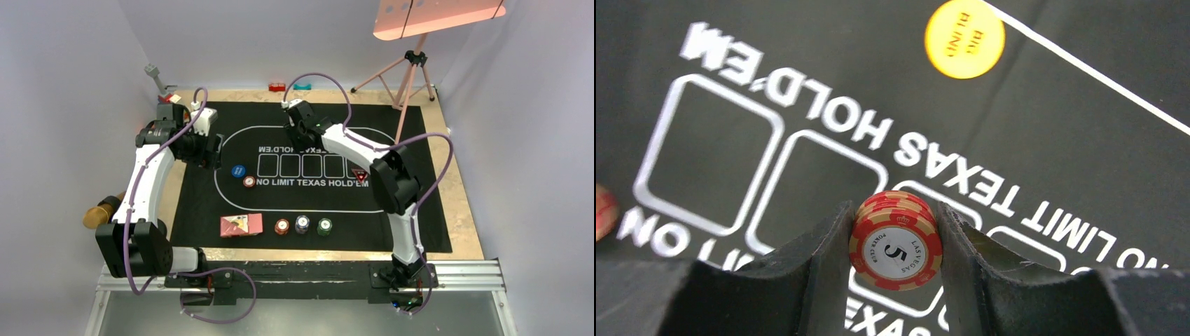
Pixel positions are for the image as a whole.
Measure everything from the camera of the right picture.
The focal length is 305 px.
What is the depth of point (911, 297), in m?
0.044
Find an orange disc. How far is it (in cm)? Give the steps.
Position in the image: (965, 38)
Edge pixels: (924, 39), (1005, 39)
Size in the image = 1005 − 924 = 81 px
Actual size ≈ 5.3 cm
Distance from the camera = focal length × actual size ÷ size in the image = 305 × 5.3 ÷ 81 = 20.0 cm
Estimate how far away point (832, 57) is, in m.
0.195
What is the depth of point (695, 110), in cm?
19.7
